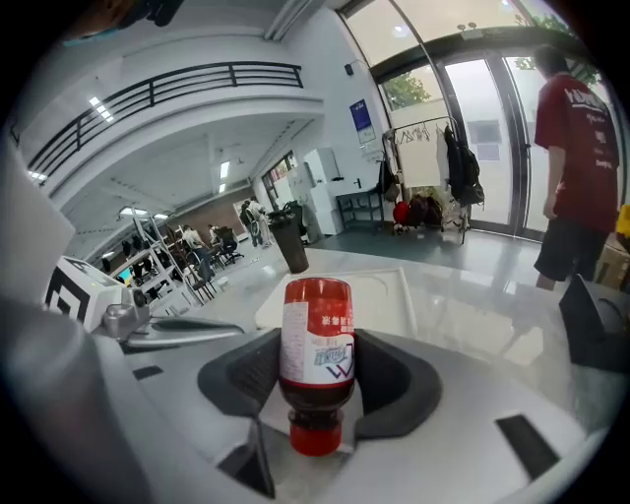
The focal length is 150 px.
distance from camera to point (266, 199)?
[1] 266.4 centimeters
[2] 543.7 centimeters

[2]

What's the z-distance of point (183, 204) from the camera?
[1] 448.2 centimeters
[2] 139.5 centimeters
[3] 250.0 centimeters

[1]

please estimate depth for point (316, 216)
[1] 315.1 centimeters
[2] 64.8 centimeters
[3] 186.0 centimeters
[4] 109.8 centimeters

[1]

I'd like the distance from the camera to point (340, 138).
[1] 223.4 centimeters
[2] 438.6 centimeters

[1]

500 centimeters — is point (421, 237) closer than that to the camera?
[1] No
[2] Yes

[2]

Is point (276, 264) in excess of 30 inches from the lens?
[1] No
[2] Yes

[1]

